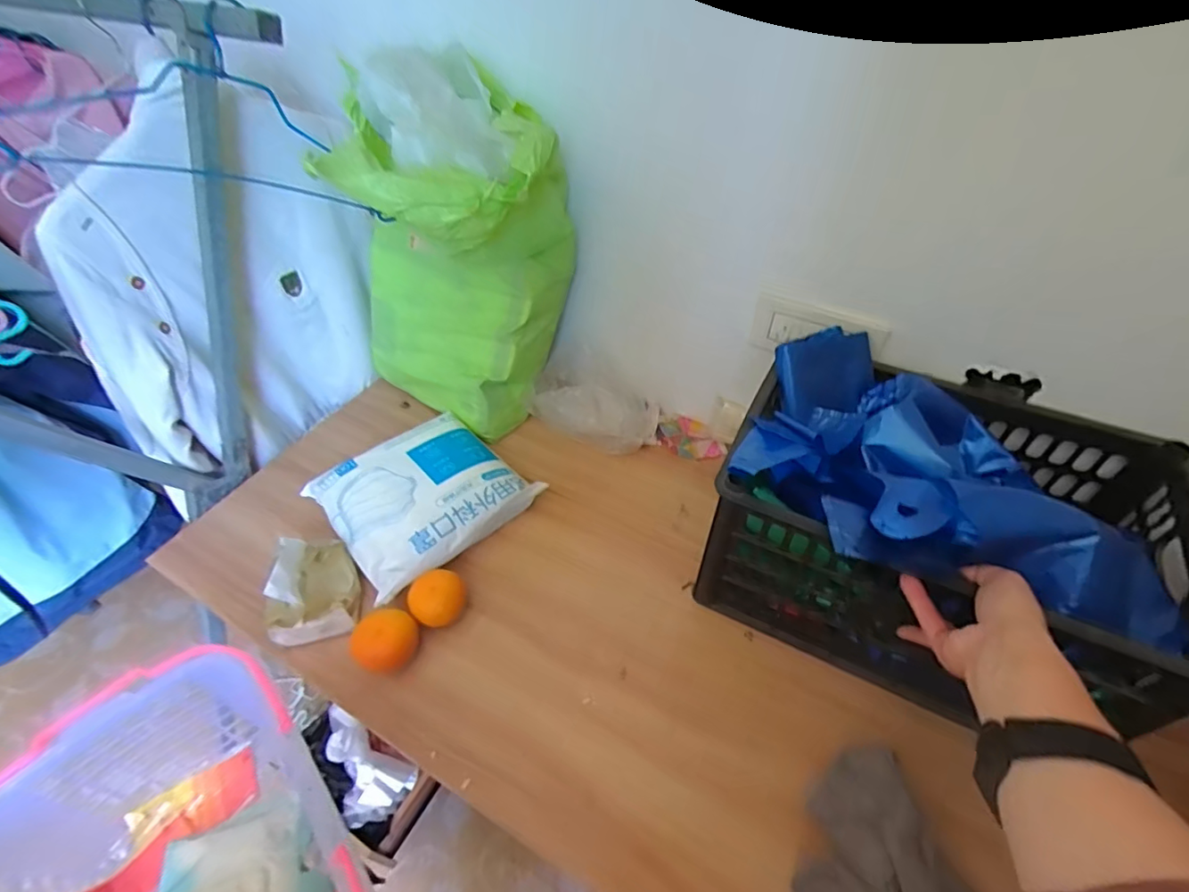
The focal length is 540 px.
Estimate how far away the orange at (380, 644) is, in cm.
63.5
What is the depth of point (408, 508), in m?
0.748
